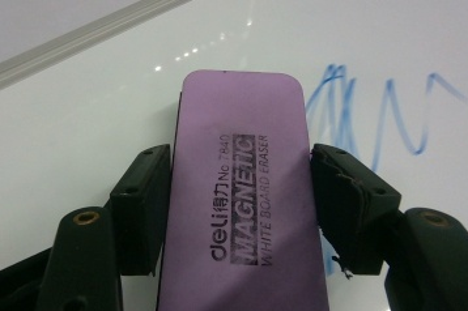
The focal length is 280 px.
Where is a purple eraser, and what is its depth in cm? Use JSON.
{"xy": [243, 267], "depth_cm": 7.7}
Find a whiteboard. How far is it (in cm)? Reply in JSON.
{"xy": [39, 145], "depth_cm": 13.7}
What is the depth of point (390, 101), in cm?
15.0
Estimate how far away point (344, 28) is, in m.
0.174
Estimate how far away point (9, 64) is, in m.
0.158
